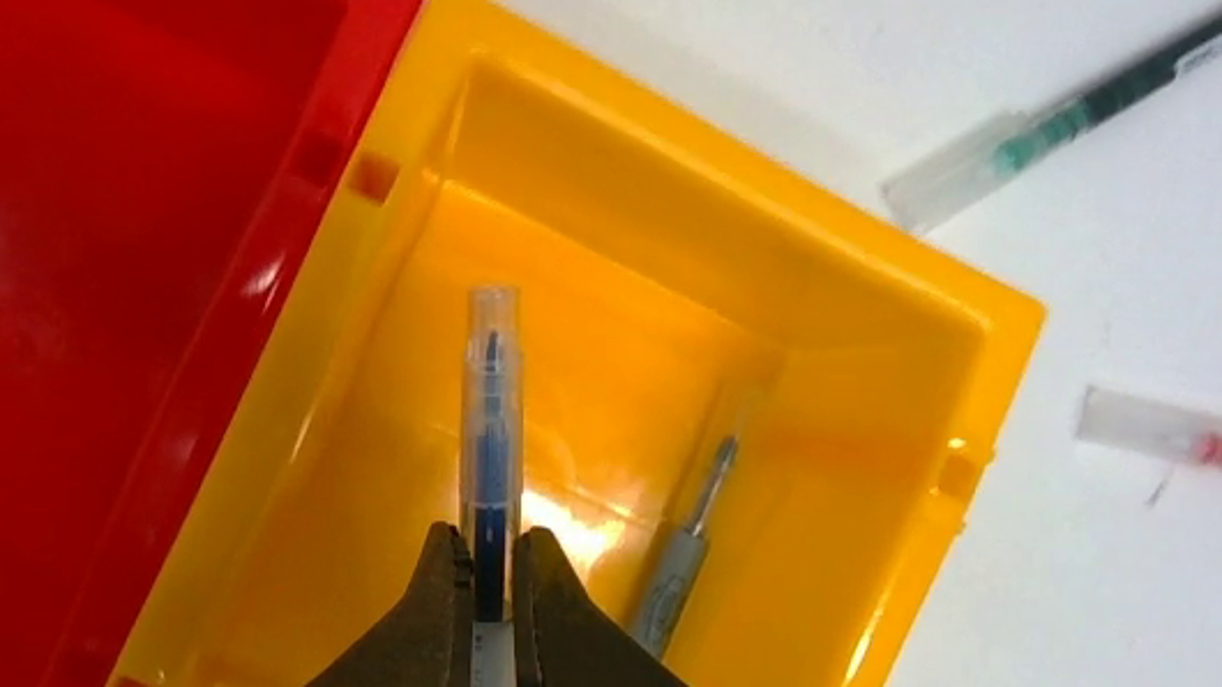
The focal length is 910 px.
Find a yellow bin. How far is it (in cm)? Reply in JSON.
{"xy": [708, 298], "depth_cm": 21.7}
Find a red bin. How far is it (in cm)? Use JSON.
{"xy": [72, 79], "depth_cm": 21.0}
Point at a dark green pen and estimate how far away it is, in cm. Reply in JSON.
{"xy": [994, 153], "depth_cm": 23.5}
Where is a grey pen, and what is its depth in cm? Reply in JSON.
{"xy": [688, 545], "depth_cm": 22.2}
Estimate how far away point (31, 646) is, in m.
0.21
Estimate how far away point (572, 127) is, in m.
0.16
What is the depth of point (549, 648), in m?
0.09
